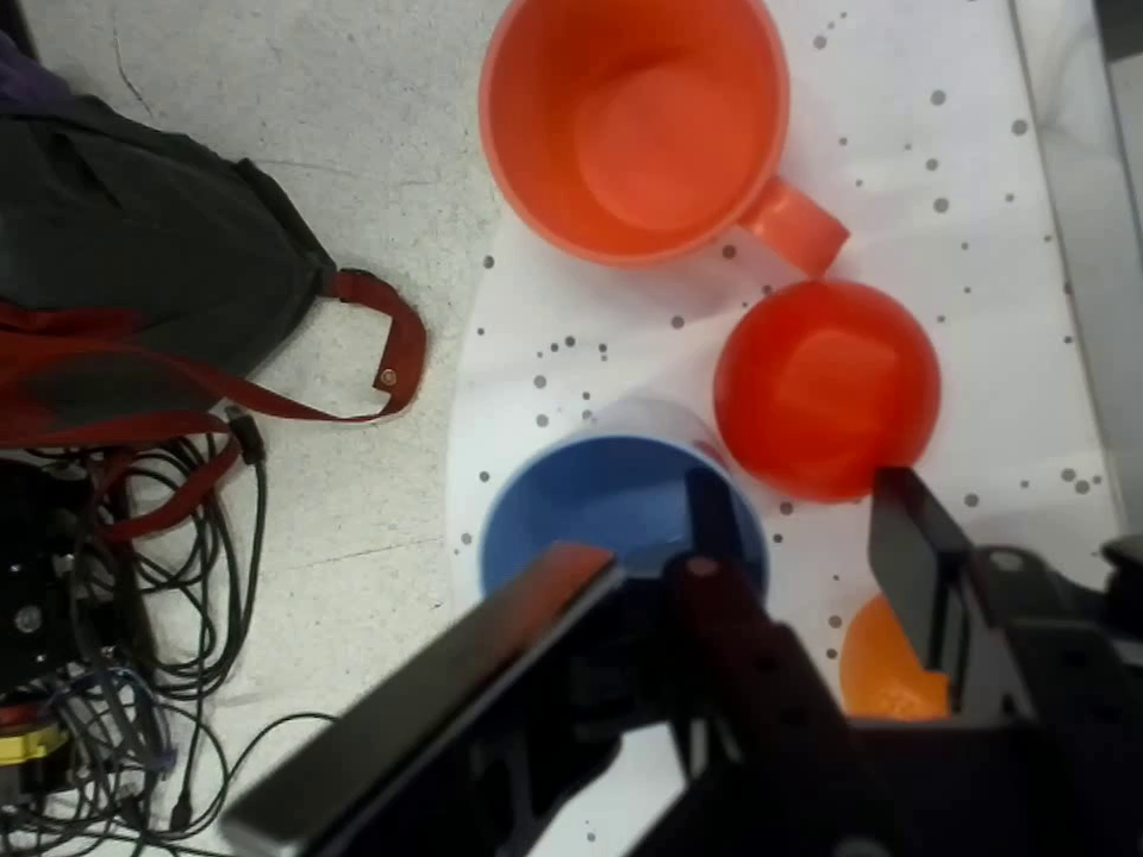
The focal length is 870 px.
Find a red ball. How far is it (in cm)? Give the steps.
Pixel: (826, 387)
Endpoints: (730, 454), (919, 327)
Span in pixels = √((919 − 730)² + (454 − 327)²) = 228 px
True span ≈ 4.5 cm
Depth = focal length × true span ÷ span in pixels = 870 × 4.5 ÷ 228 = 17.2 cm
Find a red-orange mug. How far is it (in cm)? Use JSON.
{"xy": [655, 132], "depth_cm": 19.4}
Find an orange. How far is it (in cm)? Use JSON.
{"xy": [879, 667], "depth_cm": 17.7}
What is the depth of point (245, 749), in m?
0.913
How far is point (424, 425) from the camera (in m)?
0.815
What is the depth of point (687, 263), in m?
0.201
